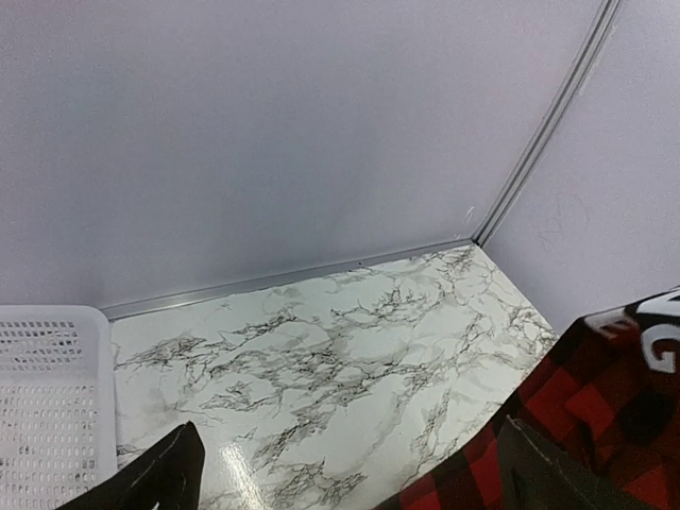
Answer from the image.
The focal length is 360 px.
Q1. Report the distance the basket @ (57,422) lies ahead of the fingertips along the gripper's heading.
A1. 13.1cm

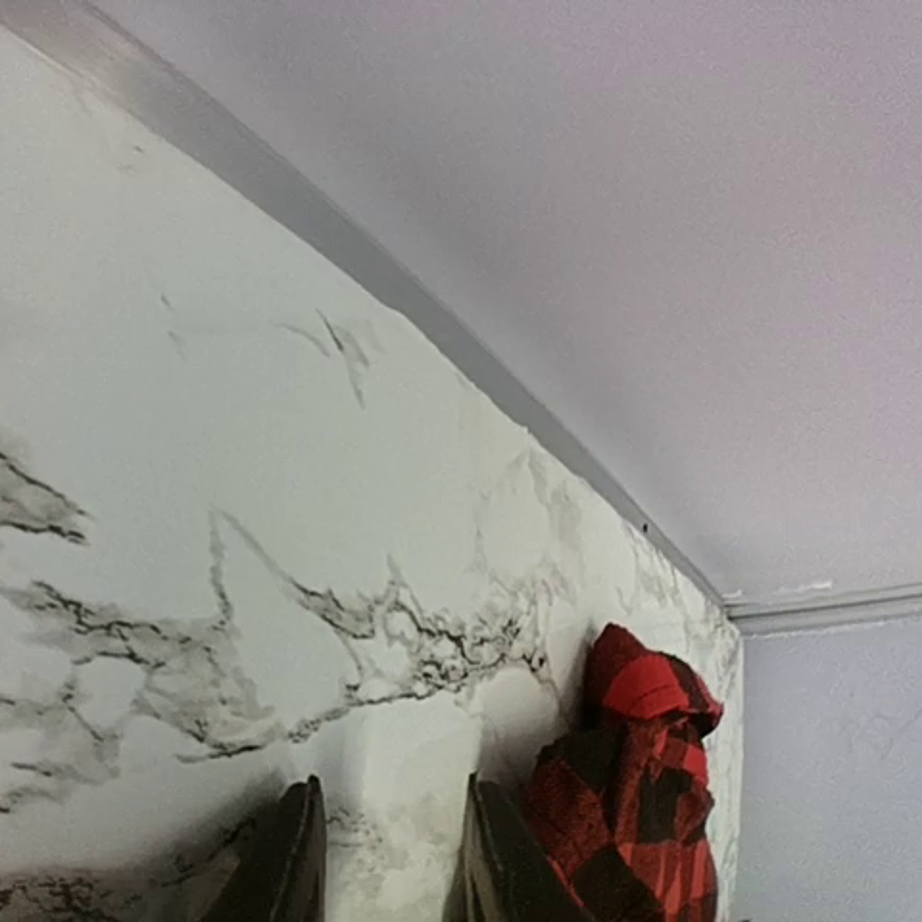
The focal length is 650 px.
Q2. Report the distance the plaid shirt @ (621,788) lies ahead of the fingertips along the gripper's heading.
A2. 3.9cm

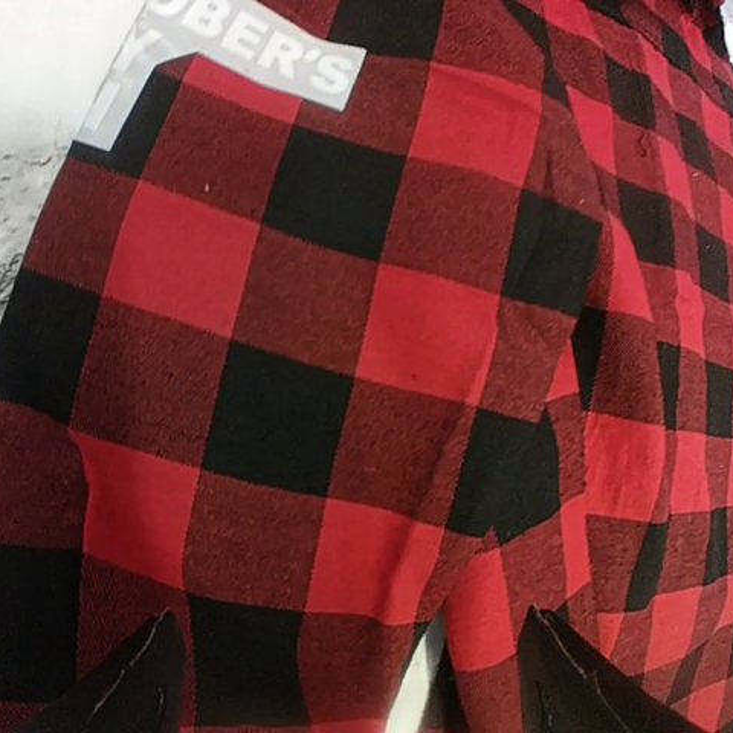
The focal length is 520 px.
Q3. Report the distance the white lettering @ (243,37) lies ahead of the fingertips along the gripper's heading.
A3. 12.0cm

